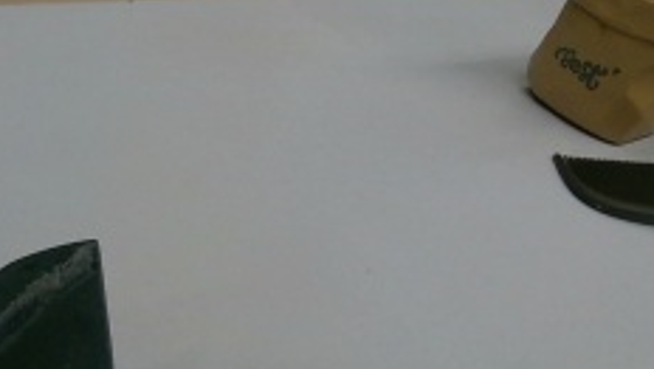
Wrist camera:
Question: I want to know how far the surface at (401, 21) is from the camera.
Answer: It's 429 mm away.

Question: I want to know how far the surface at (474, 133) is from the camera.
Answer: It's 318 mm away.

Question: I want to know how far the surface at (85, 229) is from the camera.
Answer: It's 218 mm away.

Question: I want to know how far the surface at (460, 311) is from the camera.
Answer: It's 213 mm away.

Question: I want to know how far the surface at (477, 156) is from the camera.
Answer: It's 301 mm away.

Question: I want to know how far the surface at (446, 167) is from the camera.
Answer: It's 287 mm away.

